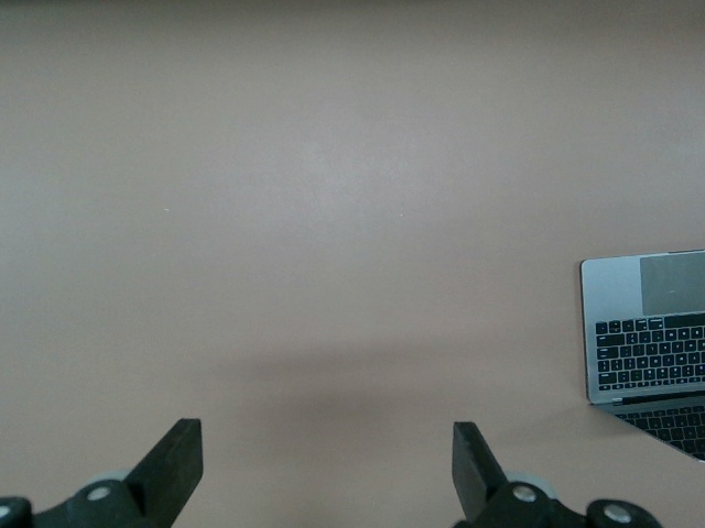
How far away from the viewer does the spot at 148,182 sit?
About 59.5 cm
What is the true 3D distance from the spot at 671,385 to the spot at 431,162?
About 47.6 cm
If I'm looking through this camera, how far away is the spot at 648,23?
About 59.2 cm
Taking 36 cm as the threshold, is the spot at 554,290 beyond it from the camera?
Yes
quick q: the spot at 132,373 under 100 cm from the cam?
Yes
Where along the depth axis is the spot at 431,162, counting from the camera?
About 59.8 cm
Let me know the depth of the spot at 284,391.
About 61.2 cm
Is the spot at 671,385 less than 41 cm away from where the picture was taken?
No
